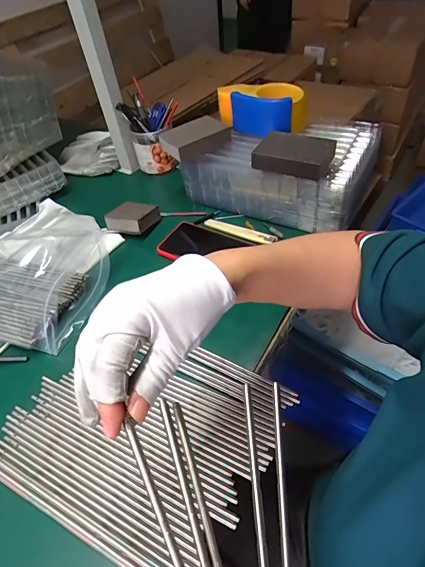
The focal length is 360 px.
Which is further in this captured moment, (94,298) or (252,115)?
(252,115)

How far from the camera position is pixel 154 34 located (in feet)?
6.519

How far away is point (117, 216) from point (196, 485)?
0.454 m

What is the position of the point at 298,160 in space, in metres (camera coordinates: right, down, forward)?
(0.114, -0.162, 0.480)

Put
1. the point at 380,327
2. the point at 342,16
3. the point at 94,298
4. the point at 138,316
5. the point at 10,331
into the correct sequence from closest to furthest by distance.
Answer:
the point at 138,316 < the point at 380,327 < the point at 10,331 < the point at 94,298 < the point at 342,16

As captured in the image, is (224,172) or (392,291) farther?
(224,172)

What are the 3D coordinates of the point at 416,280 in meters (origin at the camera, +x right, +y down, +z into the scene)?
(0.153, -0.002, 0.271)

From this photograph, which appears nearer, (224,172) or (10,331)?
(10,331)

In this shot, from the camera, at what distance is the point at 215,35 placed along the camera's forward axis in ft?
7.872

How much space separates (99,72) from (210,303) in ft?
1.764

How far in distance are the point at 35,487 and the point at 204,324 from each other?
26.9 centimetres

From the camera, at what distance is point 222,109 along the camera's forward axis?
60.1 cm

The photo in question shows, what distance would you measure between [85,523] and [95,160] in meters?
0.663

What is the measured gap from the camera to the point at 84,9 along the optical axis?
534 millimetres

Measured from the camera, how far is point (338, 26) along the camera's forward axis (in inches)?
68.25

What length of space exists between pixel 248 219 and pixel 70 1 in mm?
411

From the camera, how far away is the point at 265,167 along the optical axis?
0.515m

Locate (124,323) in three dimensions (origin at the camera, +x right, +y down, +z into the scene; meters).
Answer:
(-0.053, 0.024, 0.218)

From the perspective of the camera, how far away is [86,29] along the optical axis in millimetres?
553

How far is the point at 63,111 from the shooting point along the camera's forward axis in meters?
1.779

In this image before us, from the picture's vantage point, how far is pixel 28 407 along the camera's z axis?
1.379 ft

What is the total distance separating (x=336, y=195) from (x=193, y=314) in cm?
34.6

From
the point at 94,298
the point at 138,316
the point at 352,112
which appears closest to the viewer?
the point at 138,316
